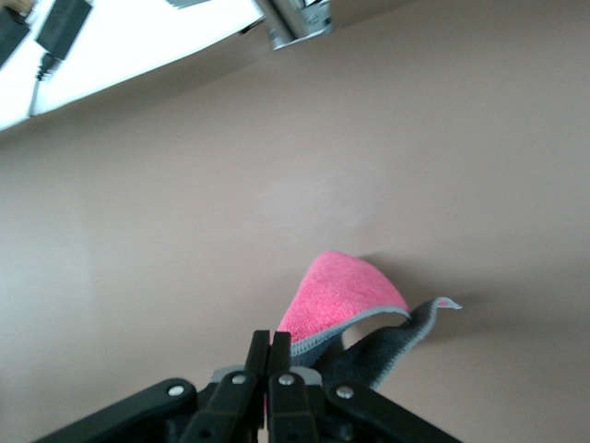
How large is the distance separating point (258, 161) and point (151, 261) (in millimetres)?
234

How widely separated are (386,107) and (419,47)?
8.1 cm

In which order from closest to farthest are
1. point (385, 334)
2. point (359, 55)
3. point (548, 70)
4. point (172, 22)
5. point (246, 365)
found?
point (246, 365), point (385, 334), point (548, 70), point (359, 55), point (172, 22)

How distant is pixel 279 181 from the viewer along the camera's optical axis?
492 mm

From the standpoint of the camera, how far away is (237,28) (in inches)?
20.30

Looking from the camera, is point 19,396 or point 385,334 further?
point 19,396

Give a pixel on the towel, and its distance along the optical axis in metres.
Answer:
[342, 293], 0.219 metres

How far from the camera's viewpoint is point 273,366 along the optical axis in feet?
0.420

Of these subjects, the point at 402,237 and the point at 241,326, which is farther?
the point at 241,326

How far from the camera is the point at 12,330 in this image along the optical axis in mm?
654

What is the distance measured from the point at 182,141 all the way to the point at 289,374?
1.609ft

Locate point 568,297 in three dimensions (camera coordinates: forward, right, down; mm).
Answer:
(382, 293, 81)

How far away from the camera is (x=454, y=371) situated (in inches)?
16.40

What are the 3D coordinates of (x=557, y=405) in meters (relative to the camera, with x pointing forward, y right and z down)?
(0.384, 0.282, 0.198)

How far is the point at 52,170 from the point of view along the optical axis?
0.631m

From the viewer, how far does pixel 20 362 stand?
2.117 ft

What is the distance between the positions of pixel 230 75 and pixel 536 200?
43.2 cm

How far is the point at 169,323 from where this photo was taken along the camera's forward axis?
0.545 meters
